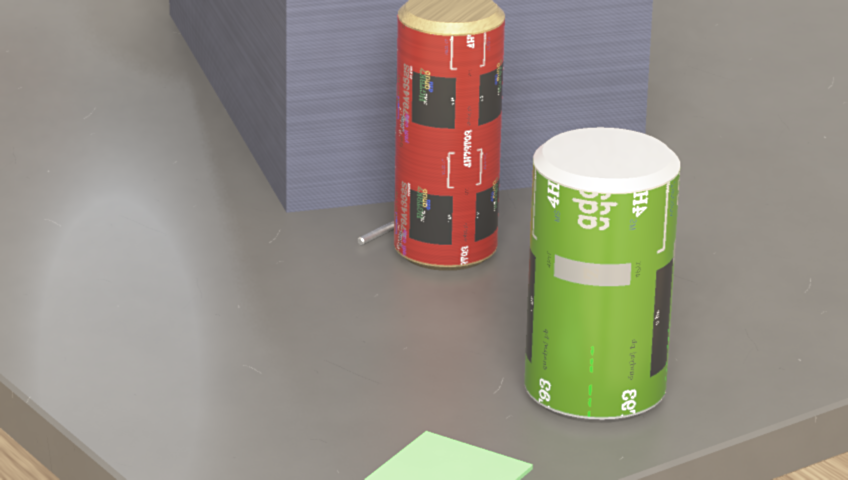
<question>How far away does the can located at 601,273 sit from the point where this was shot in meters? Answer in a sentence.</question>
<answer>It's 1.28 metres away.</answer>
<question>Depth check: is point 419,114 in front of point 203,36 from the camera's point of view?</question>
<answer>yes</answer>
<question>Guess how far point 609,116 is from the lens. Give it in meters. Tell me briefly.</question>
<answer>Close to 1.55 metres.</answer>
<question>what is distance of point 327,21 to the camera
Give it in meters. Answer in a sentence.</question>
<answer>The camera is 1.48 metres from point 327,21.</answer>
